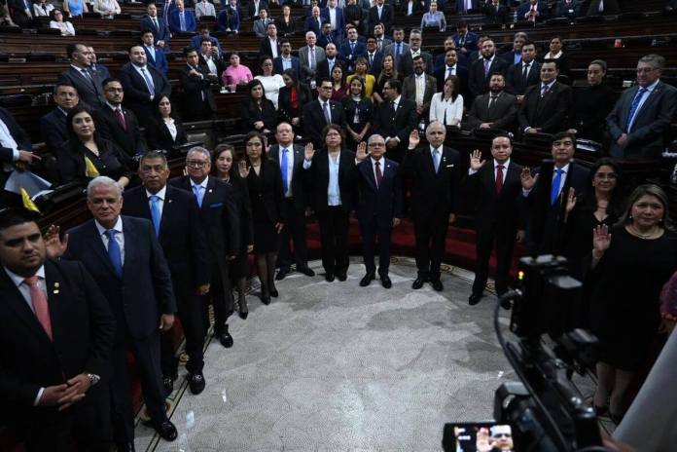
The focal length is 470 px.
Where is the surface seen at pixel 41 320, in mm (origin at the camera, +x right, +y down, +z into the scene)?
(-1216, 384, 1940)

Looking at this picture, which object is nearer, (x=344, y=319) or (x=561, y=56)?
(x=344, y=319)

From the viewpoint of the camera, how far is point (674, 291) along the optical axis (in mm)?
2223

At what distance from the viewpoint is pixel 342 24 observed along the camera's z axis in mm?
8656

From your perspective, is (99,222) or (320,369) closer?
(99,222)

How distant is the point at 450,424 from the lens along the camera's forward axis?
1325 millimetres

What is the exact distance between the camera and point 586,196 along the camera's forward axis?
3180mm

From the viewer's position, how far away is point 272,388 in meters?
3.11

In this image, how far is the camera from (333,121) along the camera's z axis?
5375 millimetres

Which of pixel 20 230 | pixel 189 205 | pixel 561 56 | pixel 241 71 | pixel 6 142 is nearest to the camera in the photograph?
pixel 20 230

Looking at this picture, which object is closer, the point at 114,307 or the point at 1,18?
the point at 114,307

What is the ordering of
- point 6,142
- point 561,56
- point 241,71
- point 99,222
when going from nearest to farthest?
1. point 99,222
2. point 6,142
3. point 561,56
4. point 241,71

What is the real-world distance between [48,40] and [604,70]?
7.71 metres

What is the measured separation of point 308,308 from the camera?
13.5ft

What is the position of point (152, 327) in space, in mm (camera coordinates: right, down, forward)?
(-989, 540, 2518)

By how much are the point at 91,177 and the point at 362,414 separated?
2446 mm

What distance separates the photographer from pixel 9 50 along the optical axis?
6.99m

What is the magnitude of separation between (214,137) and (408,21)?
702 centimetres

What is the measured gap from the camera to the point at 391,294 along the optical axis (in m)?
4.32

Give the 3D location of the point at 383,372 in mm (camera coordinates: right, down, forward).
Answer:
(309, 1000, 3238)

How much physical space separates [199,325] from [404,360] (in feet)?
4.68

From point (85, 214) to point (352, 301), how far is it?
223 centimetres

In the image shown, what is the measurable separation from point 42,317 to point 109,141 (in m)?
2.04
